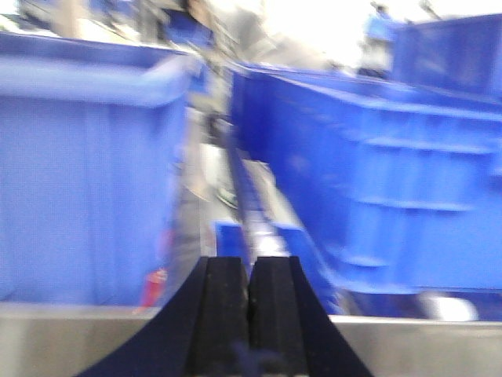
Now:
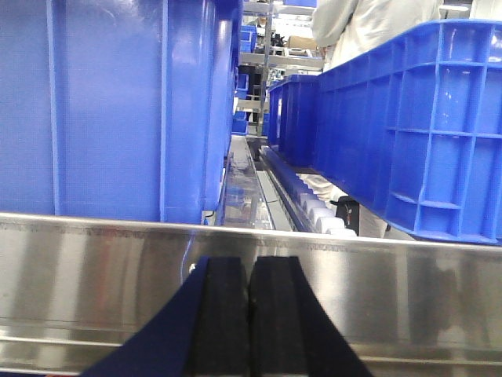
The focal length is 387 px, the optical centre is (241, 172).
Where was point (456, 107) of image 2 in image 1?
[380, 179]
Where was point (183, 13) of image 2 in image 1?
[119, 116]
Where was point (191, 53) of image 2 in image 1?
[129, 151]
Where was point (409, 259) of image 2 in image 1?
hidden
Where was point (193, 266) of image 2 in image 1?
hidden
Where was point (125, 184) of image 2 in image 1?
[67, 268]
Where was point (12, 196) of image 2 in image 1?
out of view
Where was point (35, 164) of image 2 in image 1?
out of view
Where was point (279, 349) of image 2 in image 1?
on the gripper
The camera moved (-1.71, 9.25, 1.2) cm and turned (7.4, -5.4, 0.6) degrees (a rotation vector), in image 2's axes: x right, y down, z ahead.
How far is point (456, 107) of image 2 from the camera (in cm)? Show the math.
In image 1: (380, 179)
Lens distortion: small
With the camera's turn undone = (380, 179) rotated by (-7.4, 5.4, -0.6) degrees = (425, 229)
Shift in y = 229 - 107 = 122 px
Pixels from centre = 229 - 172 = 57 px
Depth = (focal length · move down - pixels from centre · move ahead) / shift = (387 · 9.25 - 57 · 1.2) / 122 = (3579.75 - 68.4) / 122 = 3511.35 / 122 = 28.8 cm
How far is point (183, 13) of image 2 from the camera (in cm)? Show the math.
In image 1: (119, 116)
Lens distortion: small
With the camera's turn undone = (119, 116) rotated by (-7.4, 5.4, -0.6) degrees = (159, 168)
Shift in y = 168 - 13 = 155 px
Pixels from centre = 168 - 172 = -4 px
Depth = (focal length · move down - pixels from centre · move ahead) / shift = (387 · 9.25 - (-4) · 1.2) / 155 = (3579.75 - (-4.8)) / 155 = 3584.55 / 155 = 23.1 cm
